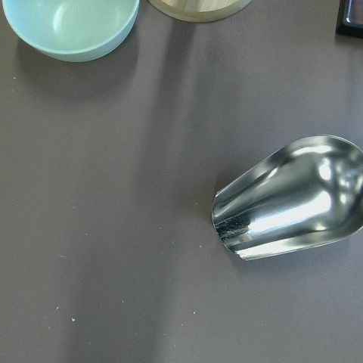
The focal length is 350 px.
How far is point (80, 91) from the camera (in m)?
0.38
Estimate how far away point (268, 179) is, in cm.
33.2
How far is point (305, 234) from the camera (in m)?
0.33
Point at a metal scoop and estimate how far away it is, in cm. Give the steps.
Pixel: (299, 197)
Edges: (302, 139), (325, 243)
Size in the image = √((325 - 302)² + (243 - 139)²) = 107 px
True size ≈ 10.0 cm
Distance from the camera = focal length × true size / size in the image = 350 × 10.0 / 107 = 32.7 cm
